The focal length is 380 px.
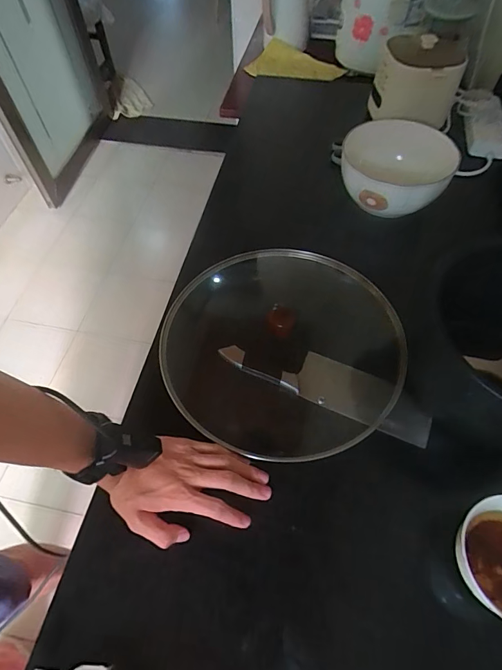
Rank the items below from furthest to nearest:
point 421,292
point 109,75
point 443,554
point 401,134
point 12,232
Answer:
point 109,75, point 12,232, point 401,134, point 421,292, point 443,554

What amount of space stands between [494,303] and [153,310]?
55.78 inches

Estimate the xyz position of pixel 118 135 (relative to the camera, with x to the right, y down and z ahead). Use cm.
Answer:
(-68.4, -103.0, 198.7)

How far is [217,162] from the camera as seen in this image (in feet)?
6.143

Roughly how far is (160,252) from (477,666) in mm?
1816

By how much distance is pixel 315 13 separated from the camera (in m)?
1.151

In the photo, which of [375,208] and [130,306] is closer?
[375,208]

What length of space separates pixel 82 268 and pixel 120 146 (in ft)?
2.207

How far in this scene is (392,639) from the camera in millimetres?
379

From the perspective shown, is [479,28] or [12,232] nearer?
[479,28]

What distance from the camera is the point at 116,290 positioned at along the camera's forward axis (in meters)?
1.731

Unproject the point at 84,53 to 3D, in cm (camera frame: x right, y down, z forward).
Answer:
(-79.9, -135.0, 184.6)

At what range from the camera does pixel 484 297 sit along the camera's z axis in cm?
49.5

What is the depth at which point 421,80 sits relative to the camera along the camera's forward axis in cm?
70.1

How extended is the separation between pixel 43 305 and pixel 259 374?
1485mm

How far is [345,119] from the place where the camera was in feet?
3.547

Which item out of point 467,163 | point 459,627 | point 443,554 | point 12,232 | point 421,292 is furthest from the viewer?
point 12,232

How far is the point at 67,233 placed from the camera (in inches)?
68.90

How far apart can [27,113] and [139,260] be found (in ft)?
2.316

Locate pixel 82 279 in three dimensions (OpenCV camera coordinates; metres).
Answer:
(-0.766, -0.252, 1.741)

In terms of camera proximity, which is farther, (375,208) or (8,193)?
(8,193)

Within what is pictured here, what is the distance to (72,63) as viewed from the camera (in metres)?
1.772

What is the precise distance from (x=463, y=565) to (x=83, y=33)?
7.906 feet
